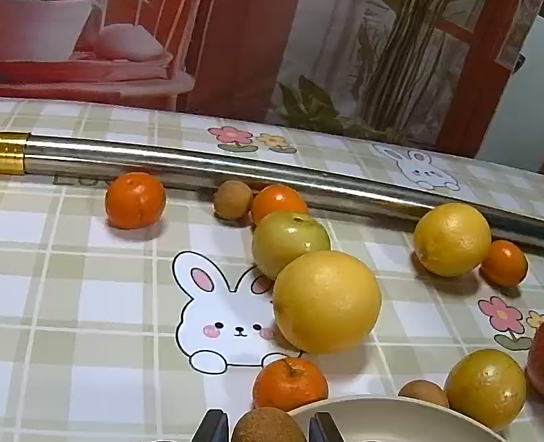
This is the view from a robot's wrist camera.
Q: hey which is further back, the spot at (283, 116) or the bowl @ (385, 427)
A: the spot at (283, 116)
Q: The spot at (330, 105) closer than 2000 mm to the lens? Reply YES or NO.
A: YES
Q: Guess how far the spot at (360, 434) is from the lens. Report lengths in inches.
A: 8.7 in
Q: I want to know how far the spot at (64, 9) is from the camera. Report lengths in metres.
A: 0.567 m
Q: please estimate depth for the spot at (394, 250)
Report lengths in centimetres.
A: 39.0 cm
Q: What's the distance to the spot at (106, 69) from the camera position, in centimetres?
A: 63.2 cm
